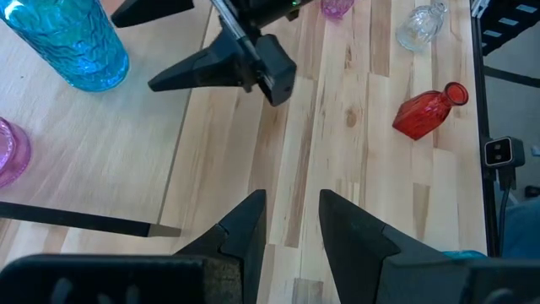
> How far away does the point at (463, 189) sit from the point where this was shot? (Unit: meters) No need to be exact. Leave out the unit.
0.47
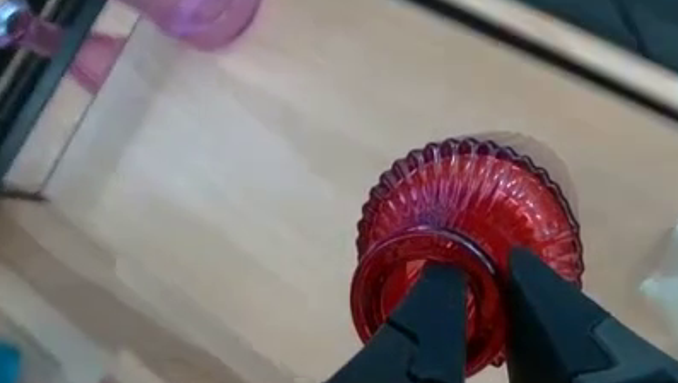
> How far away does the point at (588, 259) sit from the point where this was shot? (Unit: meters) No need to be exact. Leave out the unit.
0.24
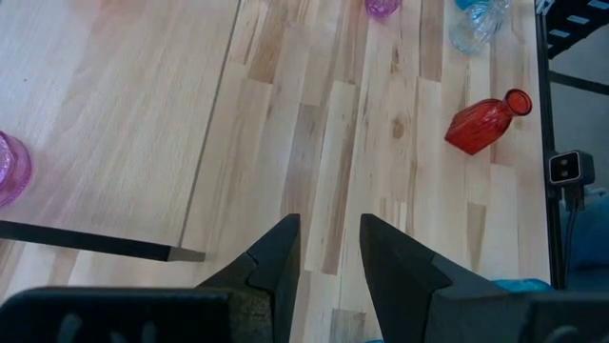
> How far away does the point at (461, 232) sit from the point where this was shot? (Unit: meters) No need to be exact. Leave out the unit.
0.44
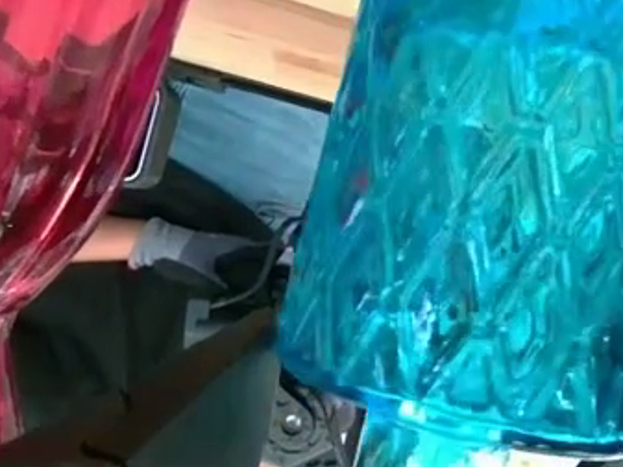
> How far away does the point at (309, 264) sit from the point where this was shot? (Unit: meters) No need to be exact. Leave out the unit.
0.09
